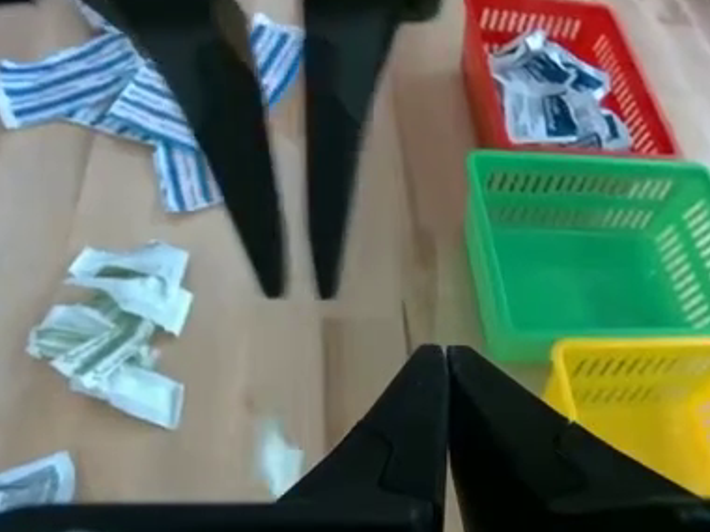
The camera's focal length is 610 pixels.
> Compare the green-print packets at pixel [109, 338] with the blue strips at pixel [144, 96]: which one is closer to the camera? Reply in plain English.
The green-print packets at pixel [109, 338] and the blue strips at pixel [144, 96] differ in depth, and the closer of them is the green-print packets.
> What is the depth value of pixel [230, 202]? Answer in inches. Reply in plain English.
Seen from the camera, pixel [230, 202] lies at a depth of 4.9 inches.
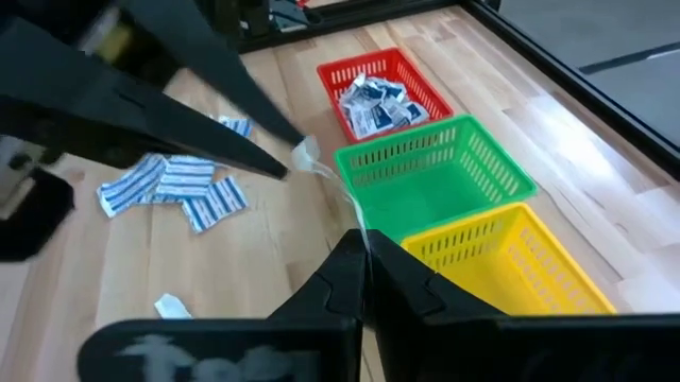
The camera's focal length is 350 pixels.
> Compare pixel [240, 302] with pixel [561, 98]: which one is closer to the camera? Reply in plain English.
Pixel [240, 302] and pixel [561, 98] differ in depth, and the closer of them is pixel [240, 302].
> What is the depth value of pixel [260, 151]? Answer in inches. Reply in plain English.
Seen from the camera, pixel [260, 151] lies at a depth of 3.7 inches.
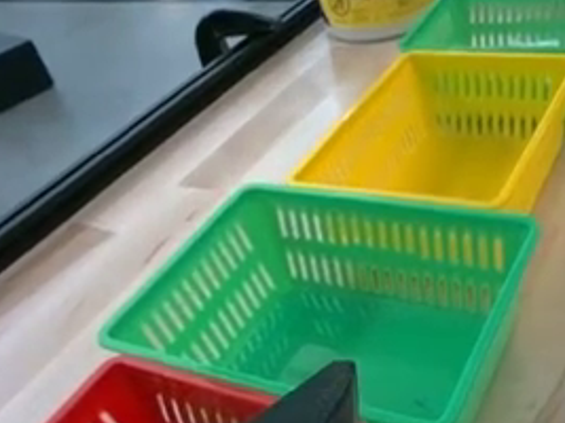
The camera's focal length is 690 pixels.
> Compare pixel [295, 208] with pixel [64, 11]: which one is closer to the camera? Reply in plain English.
Pixel [295, 208] and pixel [64, 11] differ in depth, and the closer of them is pixel [295, 208].
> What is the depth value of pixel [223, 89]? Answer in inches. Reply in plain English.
Seen from the camera, pixel [223, 89] lies at a depth of 23.5 inches.
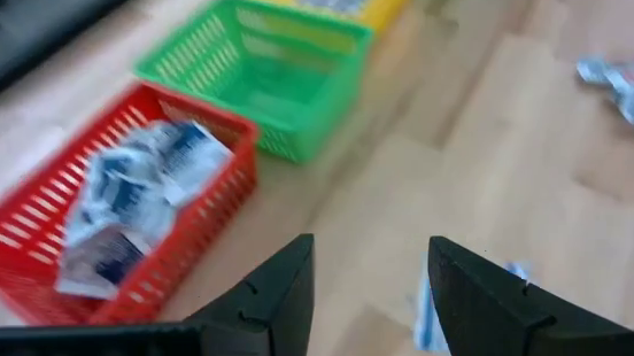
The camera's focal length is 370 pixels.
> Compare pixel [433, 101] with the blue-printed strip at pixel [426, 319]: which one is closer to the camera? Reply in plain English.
Pixel [433, 101] and the blue-printed strip at pixel [426, 319] differ in depth, and the closer of them is the blue-printed strip at pixel [426, 319].
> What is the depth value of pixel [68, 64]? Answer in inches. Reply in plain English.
Seen from the camera, pixel [68, 64] lies at a depth of 15.8 inches.
